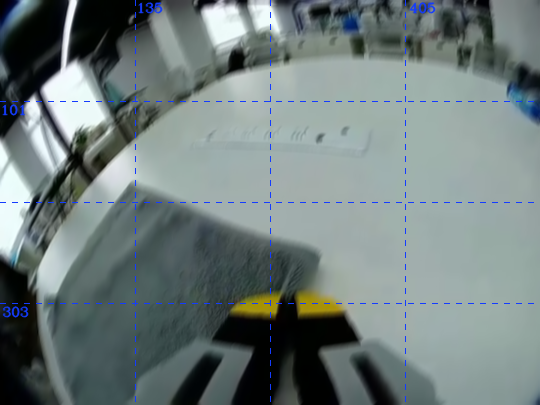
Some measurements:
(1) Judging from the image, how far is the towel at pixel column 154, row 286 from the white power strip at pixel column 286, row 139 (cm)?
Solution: 23.3 centimetres.
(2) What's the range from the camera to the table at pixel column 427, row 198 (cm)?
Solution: 14.3 centimetres.
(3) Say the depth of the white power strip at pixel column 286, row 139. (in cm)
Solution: 26.8 centimetres.
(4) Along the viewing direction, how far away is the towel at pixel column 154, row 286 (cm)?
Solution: 15.3 centimetres.
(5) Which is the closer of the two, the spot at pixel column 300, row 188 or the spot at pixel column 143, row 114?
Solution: The spot at pixel column 300, row 188.
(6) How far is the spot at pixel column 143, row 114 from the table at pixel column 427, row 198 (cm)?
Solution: 254.1 centimetres.
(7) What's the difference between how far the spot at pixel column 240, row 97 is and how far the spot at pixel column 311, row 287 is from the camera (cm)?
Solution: 36.1 centimetres.
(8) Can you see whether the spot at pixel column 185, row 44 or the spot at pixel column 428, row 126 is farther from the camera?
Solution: The spot at pixel column 185, row 44.
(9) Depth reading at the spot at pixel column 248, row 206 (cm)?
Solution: 20.2 centimetres.
